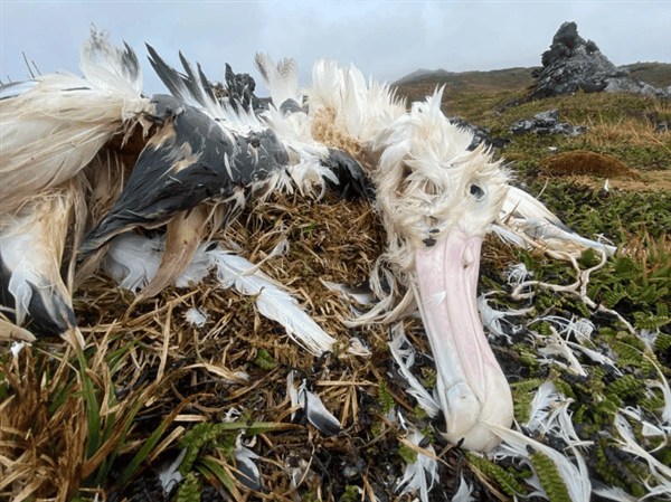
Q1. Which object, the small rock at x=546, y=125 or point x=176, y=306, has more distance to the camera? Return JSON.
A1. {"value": "small rock at x=546, y=125"}

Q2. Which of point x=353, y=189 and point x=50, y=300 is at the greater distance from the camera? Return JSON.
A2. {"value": "point x=353, y=189"}

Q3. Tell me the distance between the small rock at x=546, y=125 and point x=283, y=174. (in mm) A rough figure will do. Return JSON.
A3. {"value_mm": 2994}

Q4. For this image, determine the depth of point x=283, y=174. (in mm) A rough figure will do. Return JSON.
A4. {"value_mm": 690}

